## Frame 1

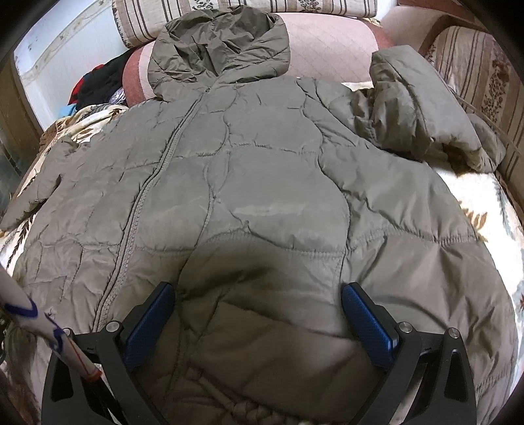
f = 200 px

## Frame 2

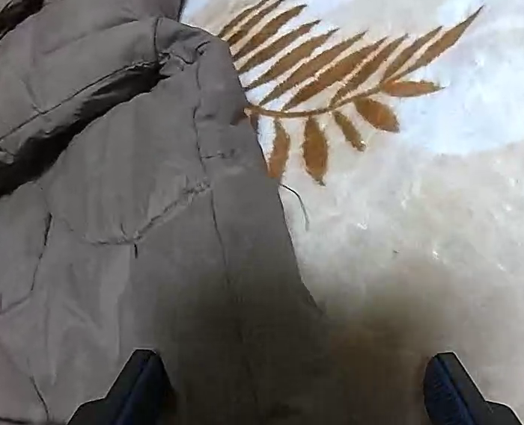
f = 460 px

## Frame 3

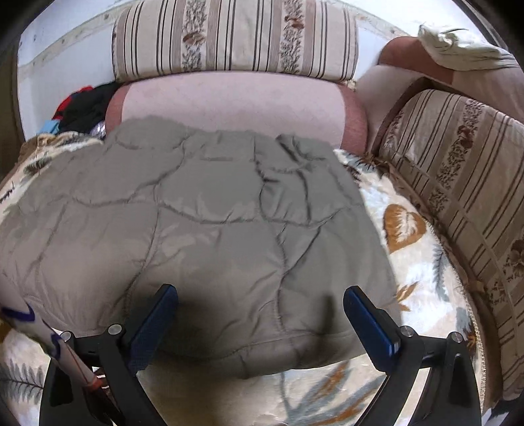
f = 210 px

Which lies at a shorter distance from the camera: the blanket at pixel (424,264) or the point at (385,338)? The point at (385,338).
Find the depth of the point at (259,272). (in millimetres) Roughly 124 mm.
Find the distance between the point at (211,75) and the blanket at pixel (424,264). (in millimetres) Roughly 645 mm.
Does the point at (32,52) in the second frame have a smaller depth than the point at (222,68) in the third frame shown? Yes.
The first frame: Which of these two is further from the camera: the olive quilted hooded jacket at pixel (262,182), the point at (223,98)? The point at (223,98).
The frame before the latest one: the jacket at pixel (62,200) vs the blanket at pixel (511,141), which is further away The jacket.
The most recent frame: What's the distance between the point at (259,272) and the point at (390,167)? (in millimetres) Roughly 489 mm.
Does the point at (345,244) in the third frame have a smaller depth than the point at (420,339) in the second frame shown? No.
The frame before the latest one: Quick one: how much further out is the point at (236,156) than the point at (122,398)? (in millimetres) Roughly 54 mm.
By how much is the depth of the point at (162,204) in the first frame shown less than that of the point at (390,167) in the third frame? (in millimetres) 309 mm.
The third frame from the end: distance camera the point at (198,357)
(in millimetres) Roughly 75 mm.
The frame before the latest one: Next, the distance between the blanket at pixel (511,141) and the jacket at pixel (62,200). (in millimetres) Roughly 183 mm.
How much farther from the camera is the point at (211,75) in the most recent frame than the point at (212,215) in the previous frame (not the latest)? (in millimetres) 330 mm.
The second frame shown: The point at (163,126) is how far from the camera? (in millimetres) Roughly 164 mm.
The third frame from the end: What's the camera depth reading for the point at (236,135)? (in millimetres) Roughly 187 mm.
